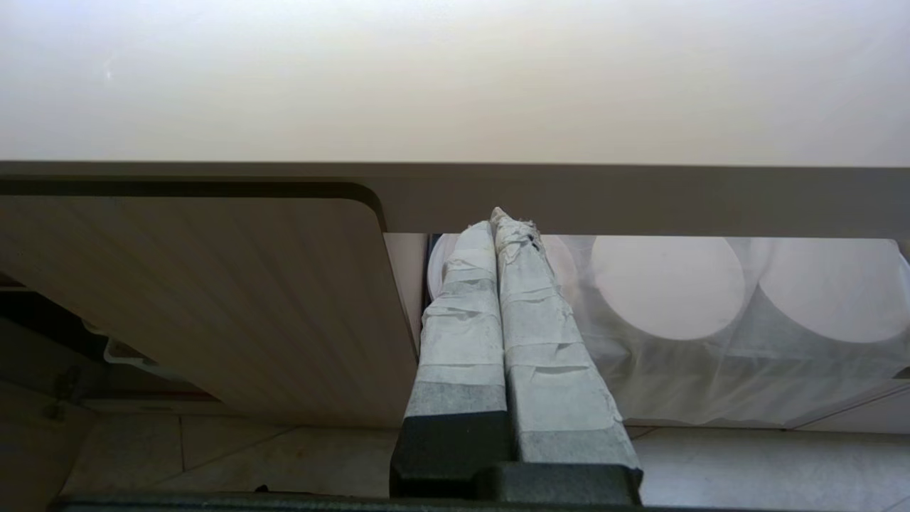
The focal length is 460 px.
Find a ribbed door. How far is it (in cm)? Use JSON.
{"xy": [235, 284], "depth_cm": 46.1}
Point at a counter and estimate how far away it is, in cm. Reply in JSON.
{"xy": [455, 79], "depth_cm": 35.3}
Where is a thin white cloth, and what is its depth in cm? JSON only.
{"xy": [710, 377], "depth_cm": 71.9}
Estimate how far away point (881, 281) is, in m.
0.709
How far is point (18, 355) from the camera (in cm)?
87.3
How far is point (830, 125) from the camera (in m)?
0.324
